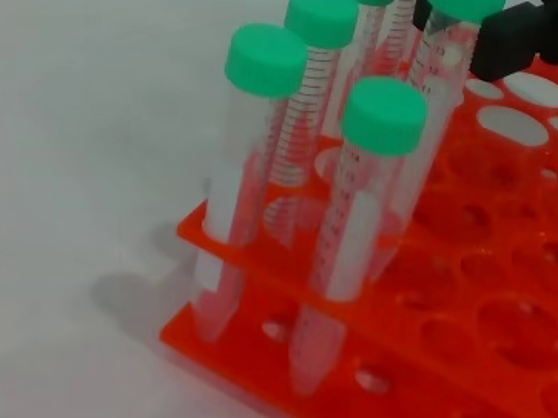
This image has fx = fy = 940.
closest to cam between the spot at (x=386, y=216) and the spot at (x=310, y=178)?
Between the spot at (x=310, y=178) and the spot at (x=386, y=216), the nearer to the camera turns out to be the spot at (x=386, y=216).
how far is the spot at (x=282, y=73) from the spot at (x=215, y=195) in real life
Taking depth into account, the spot at (x=215, y=195) and the spot at (x=282, y=73) are 4.9 cm apart.
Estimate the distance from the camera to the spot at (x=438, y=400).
The camera sees the spot at (x=438, y=400) at a depth of 30.3 cm.
